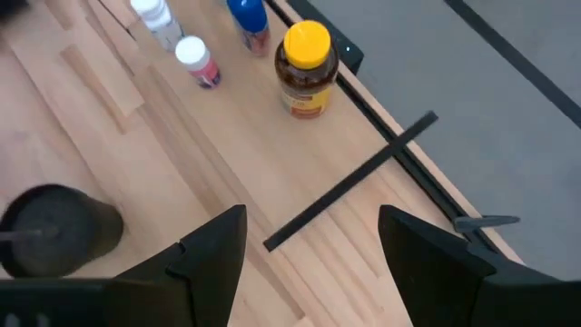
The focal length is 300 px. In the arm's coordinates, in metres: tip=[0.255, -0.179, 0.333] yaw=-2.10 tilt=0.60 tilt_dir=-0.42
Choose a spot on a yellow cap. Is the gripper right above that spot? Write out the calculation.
Yellow cap: at (307, 36)
Going straight down, the gripper lands at: (313, 231)
Gap right in the image: about -0.004 m
Gap up in the image: about 0.189 m
Image right, in the arm's axes = (cos(yaw), sin(yaw)) = (cos(-2.10), sin(-2.10)) = (-0.505, -0.863)
Image up, in the arm's axes = (-sin(yaw), cos(yaw)) = (0.863, -0.505)
Move = gap right * image right + gap up * image up = -0.004 * (-0.505, -0.863) + 0.189 * (0.863, -0.505) = (0.165, -0.092) m
New position = tip + move = (0.255, -0.179) + (0.165, -0.092) = (0.420, -0.271) m
Length of the move = sqrt(0.165^2 + (-0.092)^2) = 0.189 m
Lined up (within 0.02 m)? 0.189 >= 0.02, so no
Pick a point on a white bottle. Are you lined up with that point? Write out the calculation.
White bottle: at (160, 24)
Going straight down, the gripper lands at: (313, 231)
Gap right in the image: about -0.201 m
Gap up in the image: about 0.269 m
Image right, in the arm's axes = (cos(yaw), sin(yaw)) = (cos(-2.10), sin(-2.10)) = (-0.505, -0.863)
Image up, in the arm's axes = (-sin(yaw), cos(yaw)) = (0.863, -0.505)
Move = gap right * image right + gap up * image up = -0.201 * (-0.505, -0.863) + 0.269 * (0.863, -0.505) = (0.334, 0.038) m
New position = tip + move = (0.255, -0.179) + (0.334, 0.038) = (0.589, -0.141) m
Length of the move = sqrt(0.334^2 + 0.038^2) = 0.336 m
Lined up (within 0.02 m)? 0.336 >= 0.02, so no
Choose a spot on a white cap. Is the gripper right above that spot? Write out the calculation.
White cap: at (192, 54)
Going straight down, the gripper lands at: (313, 231)
Gap right in the image: about -0.146 m
Gap up in the image: about 0.211 m
Image right, in the arm's axes = (cos(yaw), sin(yaw)) = (cos(-2.10), sin(-2.10)) = (-0.505, -0.863)
Image up, in the arm's axes = (-sin(yaw), cos(yaw)) = (0.863, -0.505)
Move = gap right * image right + gap up * image up = -0.146 * (-0.505, -0.863) + 0.211 * (0.863, -0.505) = (0.256, 0.019) m
New position = tip + move = (0.255, -0.179) + (0.256, 0.019) = (0.511, -0.160) m
Length of the move = sqrt(0.256^2 + 0.019^2) = 0.257 m
Lined up (within 0.02 m)? 0.257 >= 0.02, so no
